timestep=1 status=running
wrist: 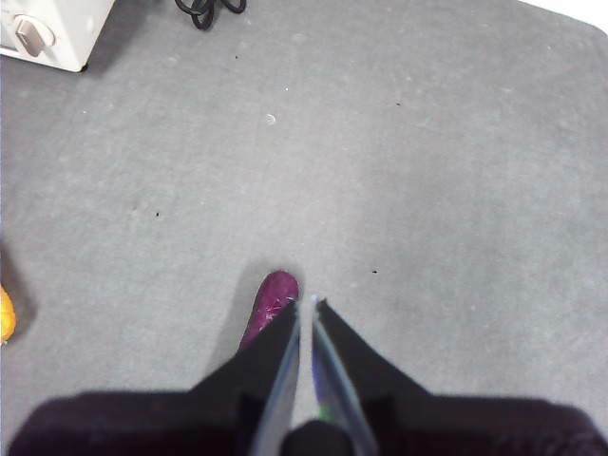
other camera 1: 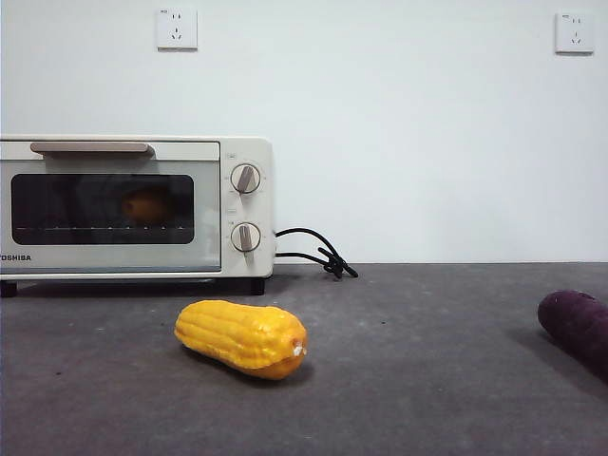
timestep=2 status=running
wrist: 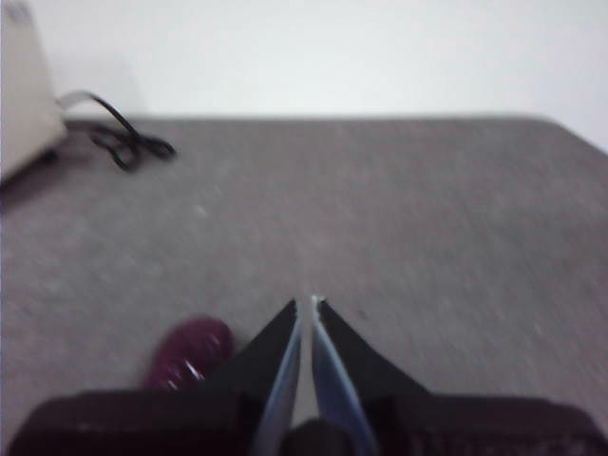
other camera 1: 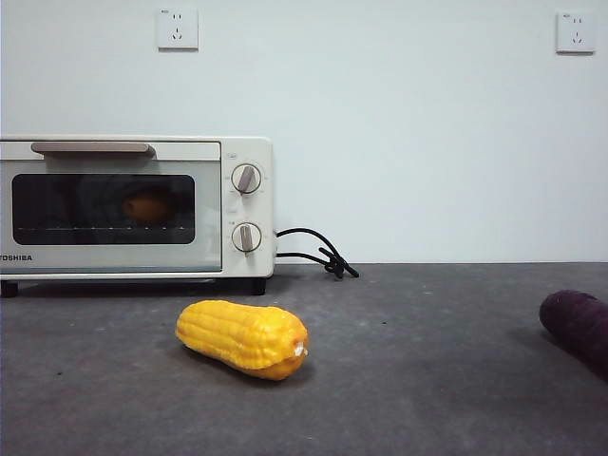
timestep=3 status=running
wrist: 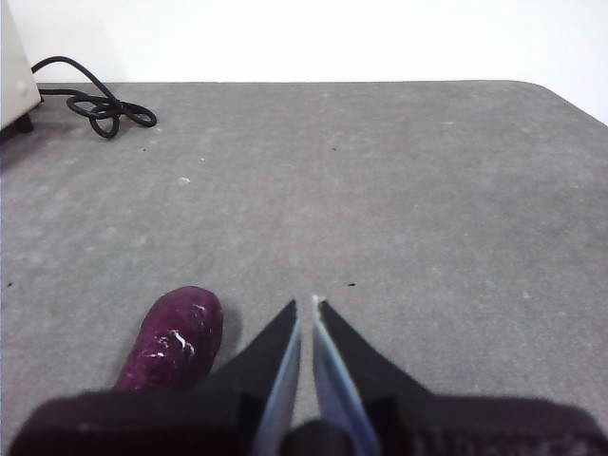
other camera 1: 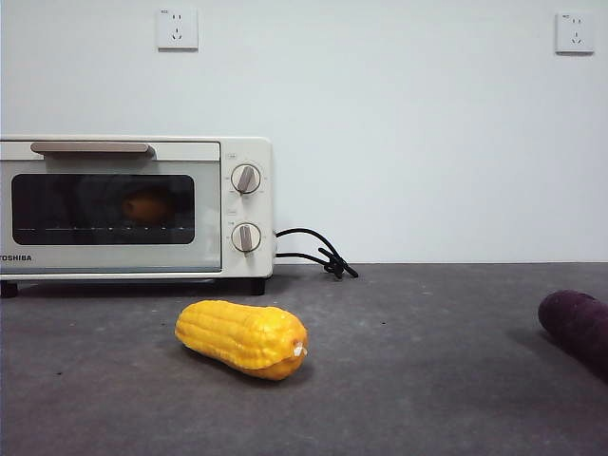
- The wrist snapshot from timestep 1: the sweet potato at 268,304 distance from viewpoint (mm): 415
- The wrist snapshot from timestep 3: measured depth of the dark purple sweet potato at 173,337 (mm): 221
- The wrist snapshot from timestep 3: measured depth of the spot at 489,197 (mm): 423
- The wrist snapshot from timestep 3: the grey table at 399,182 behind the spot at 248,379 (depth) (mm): 368
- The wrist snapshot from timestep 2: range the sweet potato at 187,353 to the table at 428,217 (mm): 298
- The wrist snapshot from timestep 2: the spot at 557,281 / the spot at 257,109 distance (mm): 578
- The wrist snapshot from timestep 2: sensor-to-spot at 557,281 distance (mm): 358
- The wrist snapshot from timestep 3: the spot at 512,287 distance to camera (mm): 316
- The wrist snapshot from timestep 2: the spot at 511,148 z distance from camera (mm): 635
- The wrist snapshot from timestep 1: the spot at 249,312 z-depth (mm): 450
